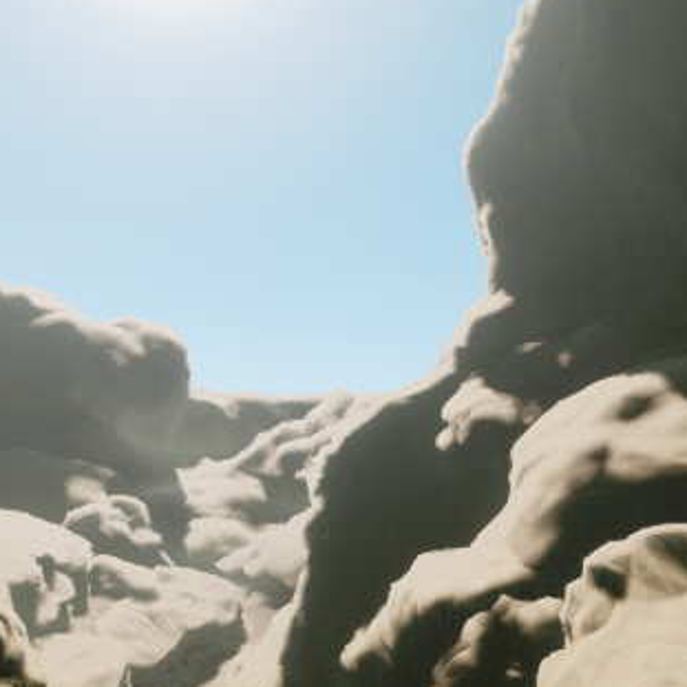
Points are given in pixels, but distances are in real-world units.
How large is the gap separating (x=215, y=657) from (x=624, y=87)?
4558cm

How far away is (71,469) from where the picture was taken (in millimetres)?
71569

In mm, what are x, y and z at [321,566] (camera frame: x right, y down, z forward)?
(-1077, 11123, 33791)

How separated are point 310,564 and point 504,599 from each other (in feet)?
48.3

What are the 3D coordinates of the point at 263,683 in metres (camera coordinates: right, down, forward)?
(-3.90, 16.85, 33.19)

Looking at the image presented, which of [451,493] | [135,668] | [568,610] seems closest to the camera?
[568,610]

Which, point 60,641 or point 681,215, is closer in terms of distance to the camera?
point 681,215

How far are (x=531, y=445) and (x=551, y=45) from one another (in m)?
22.3

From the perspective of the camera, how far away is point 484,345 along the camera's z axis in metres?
36.9

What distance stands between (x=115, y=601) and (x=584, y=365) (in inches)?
1481

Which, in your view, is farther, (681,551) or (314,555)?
(314,555)

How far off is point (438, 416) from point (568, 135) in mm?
15585

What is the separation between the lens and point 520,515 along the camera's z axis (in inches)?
952

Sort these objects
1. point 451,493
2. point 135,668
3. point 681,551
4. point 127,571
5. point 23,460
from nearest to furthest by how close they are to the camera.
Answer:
1. point 681,551
2. point 451,493
3. point 135,668
4. point 127,571
5. point 23,460

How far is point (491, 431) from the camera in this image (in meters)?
30.6

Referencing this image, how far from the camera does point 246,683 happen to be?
3403 centimetres

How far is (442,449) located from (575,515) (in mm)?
10554

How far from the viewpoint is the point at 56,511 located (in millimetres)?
66760

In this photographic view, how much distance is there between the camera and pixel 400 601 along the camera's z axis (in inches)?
989

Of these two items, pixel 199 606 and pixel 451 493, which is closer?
pixel 451 493

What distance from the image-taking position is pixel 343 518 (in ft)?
112

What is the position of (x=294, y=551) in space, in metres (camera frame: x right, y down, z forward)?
(-4.98, 21.67, 70.80)

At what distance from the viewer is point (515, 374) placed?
33.1m
